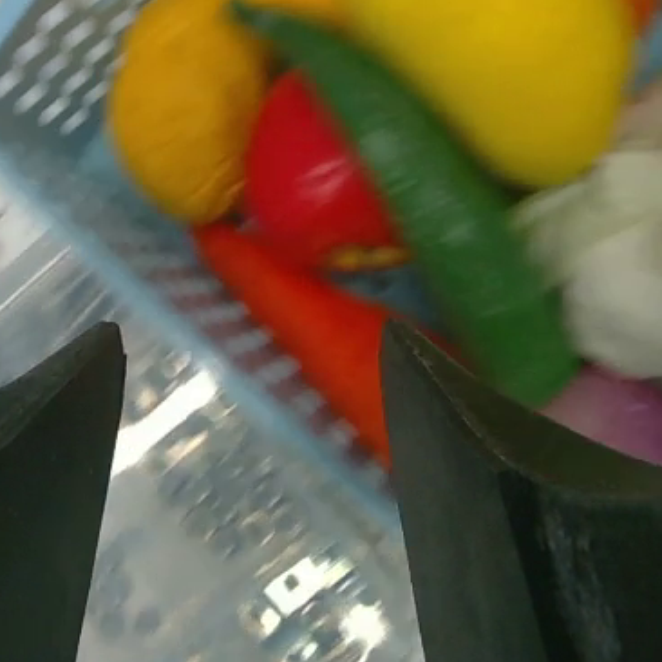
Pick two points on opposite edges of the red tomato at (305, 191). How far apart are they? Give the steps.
Actual size ≈ 6.0 cm
Edge pixels: (262, 111), (347, 267)
Size in the image = sqrt((347 - 262)^2 + (267 - 111)^2) = 178 px
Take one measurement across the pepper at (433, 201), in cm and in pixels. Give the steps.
Actual size ≈ 12.9 cm
Edge pixels: (315, 24), (560, 392)
Size in the image = sqrt((560 - 315)^2 + (392 - 24)^2) = 442 px
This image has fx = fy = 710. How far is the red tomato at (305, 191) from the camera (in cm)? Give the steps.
Distance = focal length * actual size / size in the image = 710 * 6.0 / 178 = 23.9 cm
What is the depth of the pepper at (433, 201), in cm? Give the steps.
Distance = focal length * actual size / size in the image = 710 * 12.9 / 442 = 20.7 cm
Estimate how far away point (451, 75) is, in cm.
19.1
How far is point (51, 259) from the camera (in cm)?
31.7
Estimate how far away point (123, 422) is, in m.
0.302
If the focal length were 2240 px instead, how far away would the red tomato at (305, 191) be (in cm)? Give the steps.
Distance = focal length * actual size / size in the image = 2240 * 6.0 / 178 = 75.5 cm
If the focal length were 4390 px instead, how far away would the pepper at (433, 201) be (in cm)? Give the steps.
Distance = focal length * actual size / size in the image = 4390 * 12.9 / 442 = 128.1 cm
